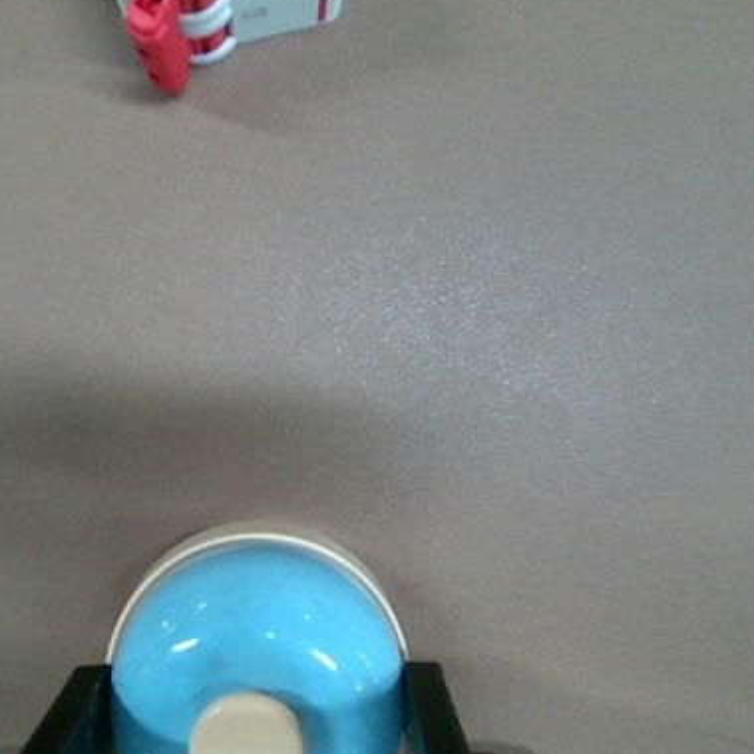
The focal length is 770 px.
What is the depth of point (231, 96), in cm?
16.4
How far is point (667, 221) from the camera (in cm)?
16.8
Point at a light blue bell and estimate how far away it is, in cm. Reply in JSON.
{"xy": [255, 705], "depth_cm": 13.0}
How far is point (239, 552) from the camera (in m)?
0.149
